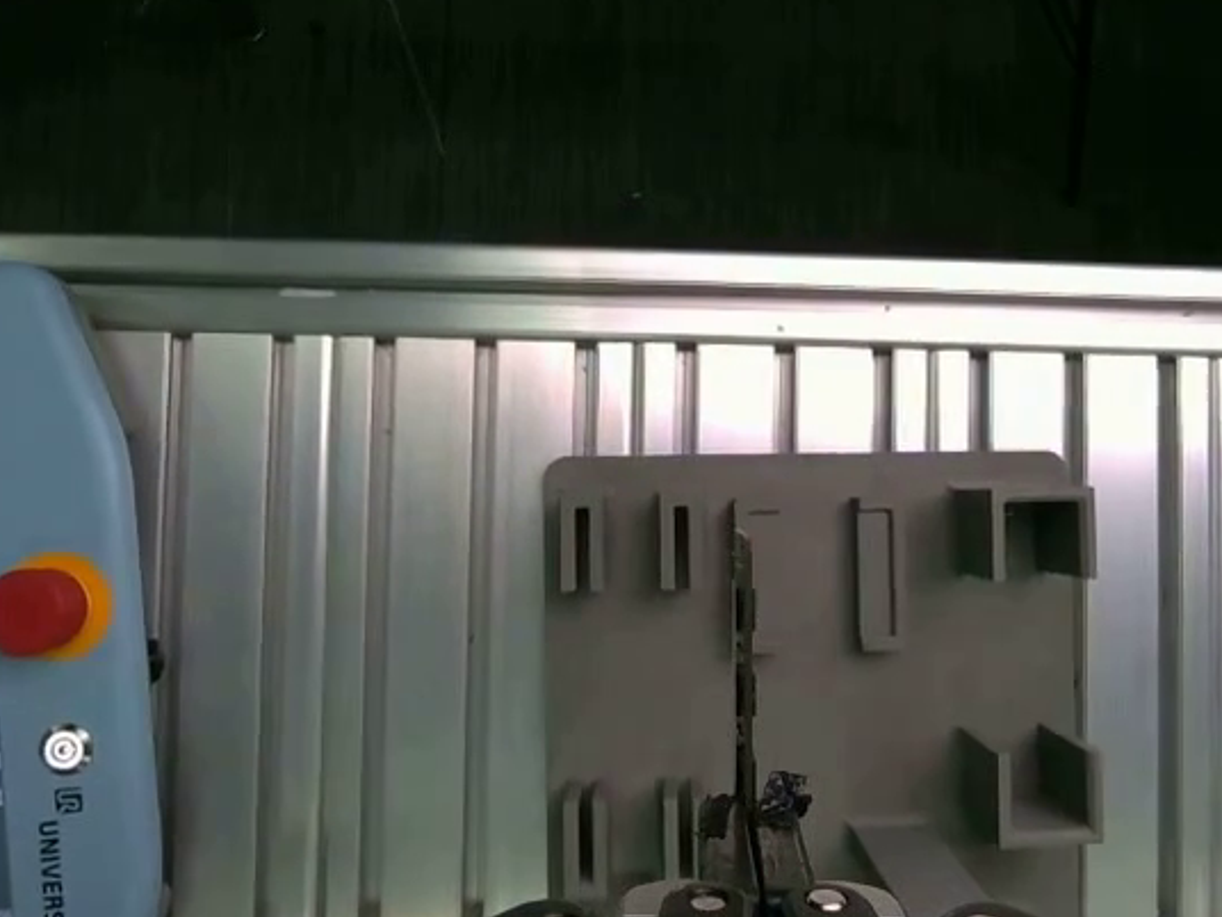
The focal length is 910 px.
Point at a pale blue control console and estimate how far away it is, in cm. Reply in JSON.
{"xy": [60, 794], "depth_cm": 30.9}
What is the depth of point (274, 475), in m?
0.350
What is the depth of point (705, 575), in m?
0.348
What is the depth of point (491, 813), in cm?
34.9
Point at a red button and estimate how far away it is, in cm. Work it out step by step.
Position in the image: (35, 607)
Edge pixels: (34, 569), (34, 655)
Size in the image = 655 - 569 = 86 px
Physical size ≈ 2.8 cm
Distance from the camera = focal length × physical size / size in the image = 910 × 2.8 / 86 = 29.6 cm
